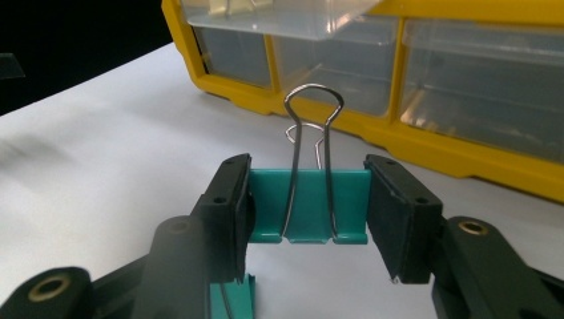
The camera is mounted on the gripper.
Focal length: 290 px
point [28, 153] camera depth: 12.9 in
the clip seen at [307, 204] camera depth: 3.6 in
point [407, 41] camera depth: 7.2 in
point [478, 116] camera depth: 7.7 in
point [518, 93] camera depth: 6.8 in
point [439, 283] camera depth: 2.6 in
